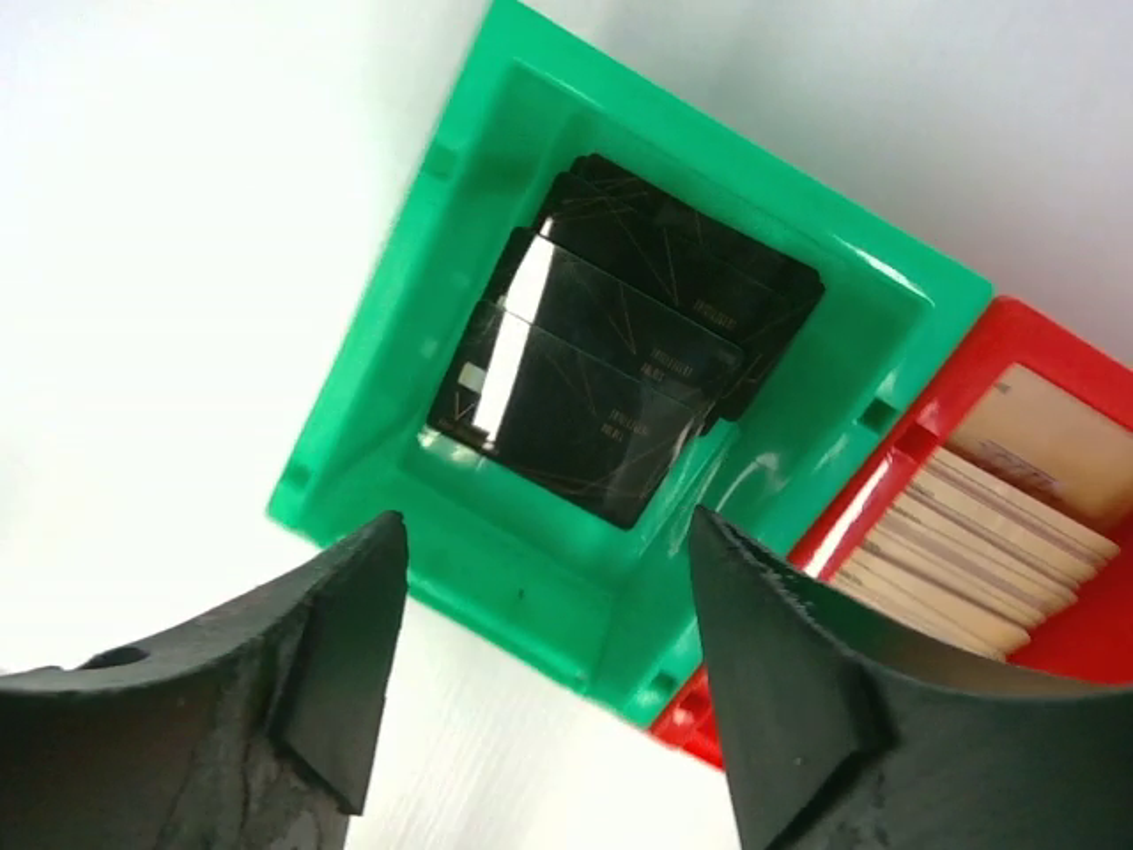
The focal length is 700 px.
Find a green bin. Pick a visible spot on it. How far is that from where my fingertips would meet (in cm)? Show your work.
Where the fingertips would meet: pixel (549, 525), depth ≈ 14.9 cm
Green bin: pixel (531, 585), depth ≈ 24.8 cm
Ahead = object depth - fingertip depth = 24.8 - 14.9 = 9.9 cm
Right of the fingertips ≈ -0.9 cm
Down from the fingertips ≈ 3.5 cm
Distance = √(ahead² + right² + down²) = √(9.9² + (-0.9)² + 3.5²) = 10.5 cm
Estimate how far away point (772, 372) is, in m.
0.23
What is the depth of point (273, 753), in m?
0.08
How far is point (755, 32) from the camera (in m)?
0.20
